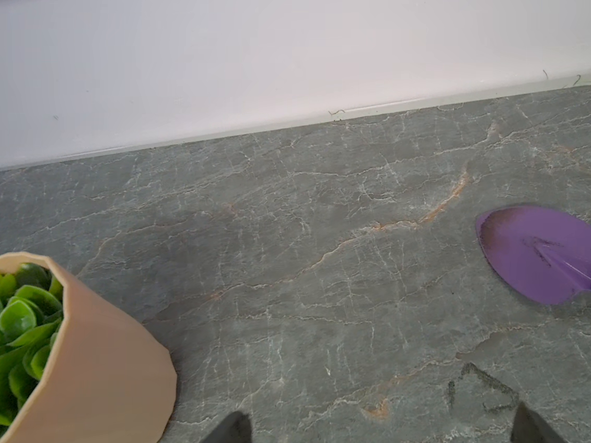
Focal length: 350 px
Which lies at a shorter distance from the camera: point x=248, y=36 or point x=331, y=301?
point x=331, y=301
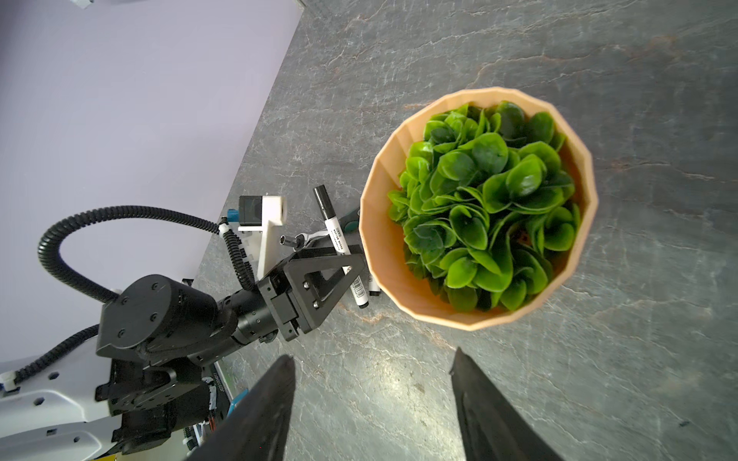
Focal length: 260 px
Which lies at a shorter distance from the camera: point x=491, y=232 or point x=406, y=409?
point x=491, y=232
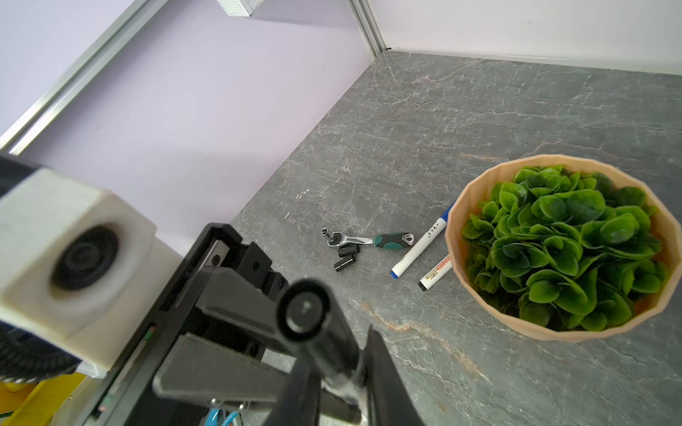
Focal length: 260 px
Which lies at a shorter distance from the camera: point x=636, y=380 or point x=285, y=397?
point x=285, y=397
